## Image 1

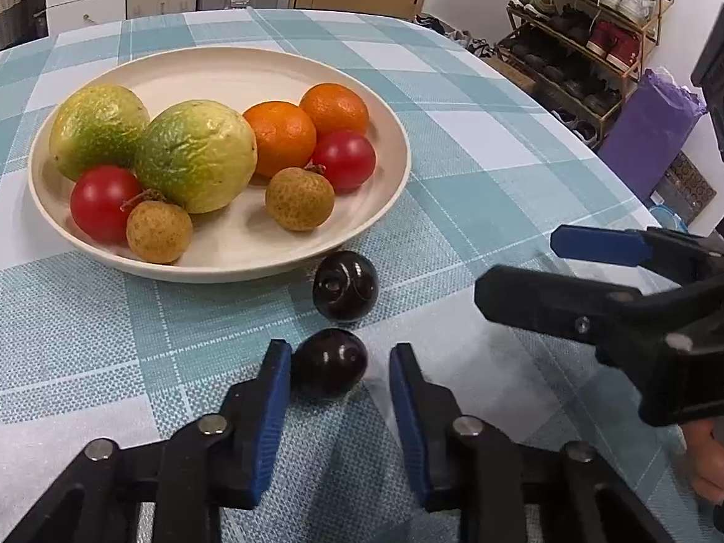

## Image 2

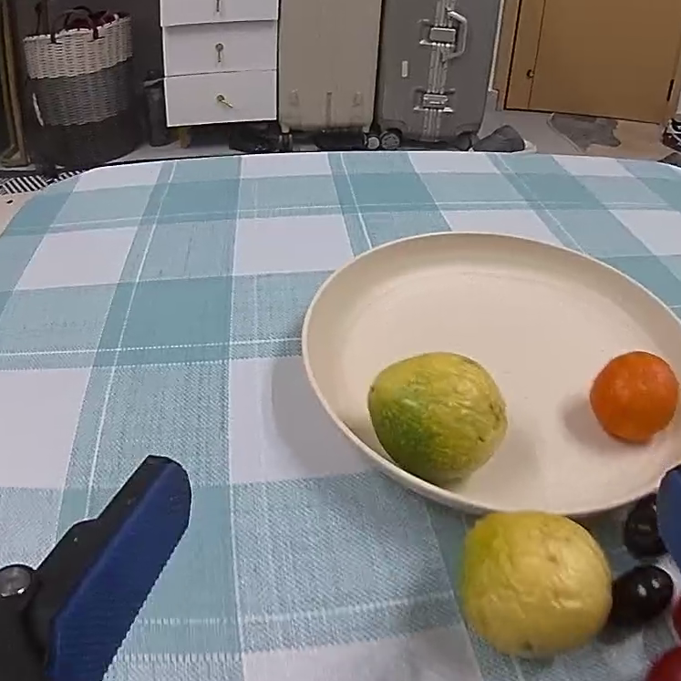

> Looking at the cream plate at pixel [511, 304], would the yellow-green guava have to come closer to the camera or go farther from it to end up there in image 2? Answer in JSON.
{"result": "farther"}
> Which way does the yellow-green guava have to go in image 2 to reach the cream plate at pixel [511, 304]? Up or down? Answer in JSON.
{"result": "up"}
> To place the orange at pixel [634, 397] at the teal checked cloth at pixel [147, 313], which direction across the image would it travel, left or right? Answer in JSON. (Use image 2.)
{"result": "left"}
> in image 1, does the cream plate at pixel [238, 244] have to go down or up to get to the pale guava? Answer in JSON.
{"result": "up"}
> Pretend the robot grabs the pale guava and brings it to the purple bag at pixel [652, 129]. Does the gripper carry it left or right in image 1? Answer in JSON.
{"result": "right"}
